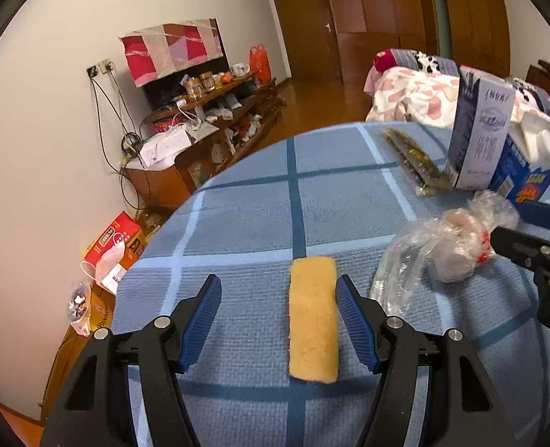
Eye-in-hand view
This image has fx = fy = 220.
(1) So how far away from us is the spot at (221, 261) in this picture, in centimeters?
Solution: Looks like 18.1cm.
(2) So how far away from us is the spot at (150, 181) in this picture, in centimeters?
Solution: Looks like 103.3cm.
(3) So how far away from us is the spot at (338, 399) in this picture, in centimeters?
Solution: Looks like 9.9cm.
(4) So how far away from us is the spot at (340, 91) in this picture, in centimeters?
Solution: Looks like 249.1cm.
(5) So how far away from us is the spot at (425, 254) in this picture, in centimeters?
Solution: Looks like 12.5cm.
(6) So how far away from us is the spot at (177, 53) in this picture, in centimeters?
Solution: Looks like 103.9cm.
